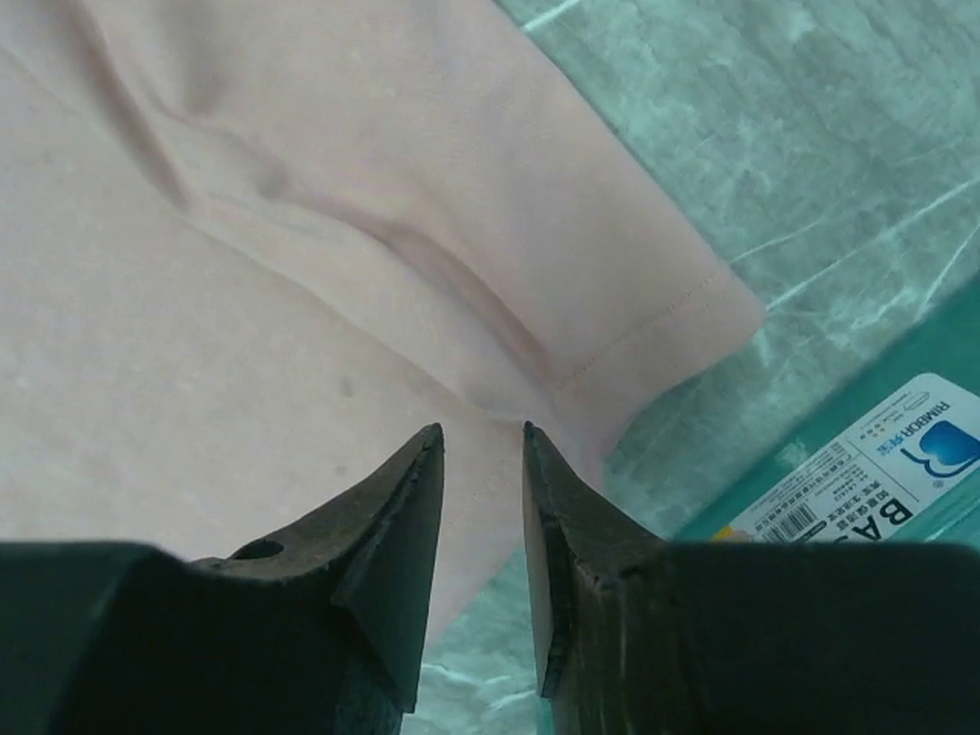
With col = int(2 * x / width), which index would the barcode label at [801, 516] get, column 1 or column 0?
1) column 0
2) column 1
2) column 1
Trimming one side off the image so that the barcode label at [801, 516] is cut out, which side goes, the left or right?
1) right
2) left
1) right
